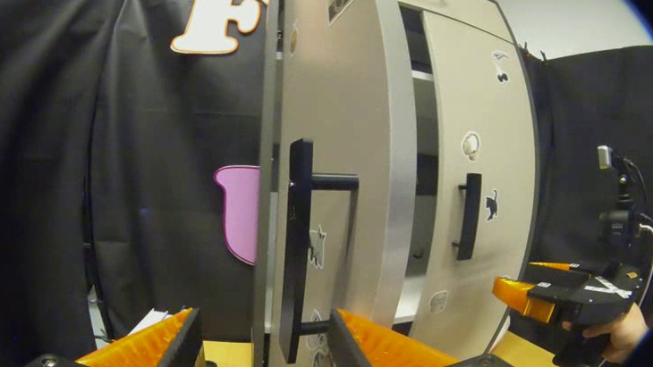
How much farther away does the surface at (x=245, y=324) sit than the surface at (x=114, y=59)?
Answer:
about 18.4 cm
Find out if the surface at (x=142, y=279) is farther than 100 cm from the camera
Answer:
no
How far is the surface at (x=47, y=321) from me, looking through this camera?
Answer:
about 33.0 cm
